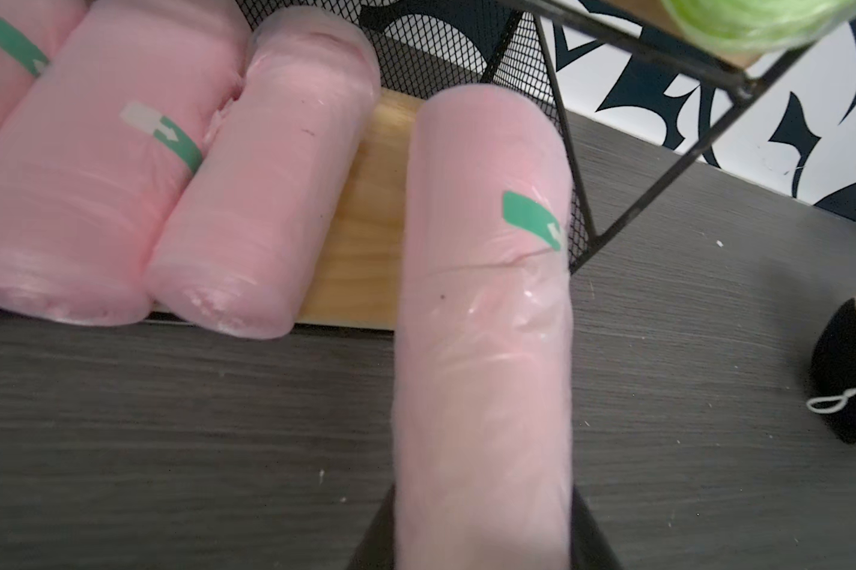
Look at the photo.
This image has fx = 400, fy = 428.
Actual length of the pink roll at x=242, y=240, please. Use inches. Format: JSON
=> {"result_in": 5.5}
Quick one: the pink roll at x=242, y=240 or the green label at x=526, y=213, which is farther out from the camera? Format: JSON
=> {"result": "pink roll"}
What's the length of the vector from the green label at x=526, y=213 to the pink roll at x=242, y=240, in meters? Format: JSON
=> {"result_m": 0.097}
